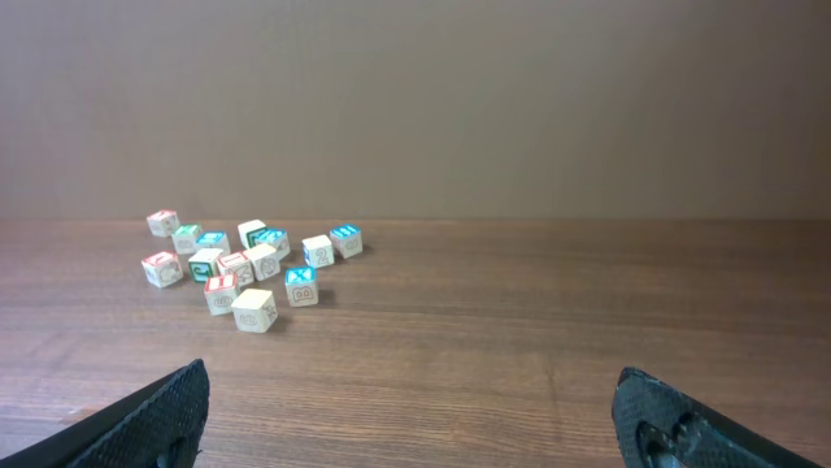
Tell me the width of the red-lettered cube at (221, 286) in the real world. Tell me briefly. About 1.3 inches, judging by the image.
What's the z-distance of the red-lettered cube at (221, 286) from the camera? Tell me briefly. Approximately 17.2 inches.
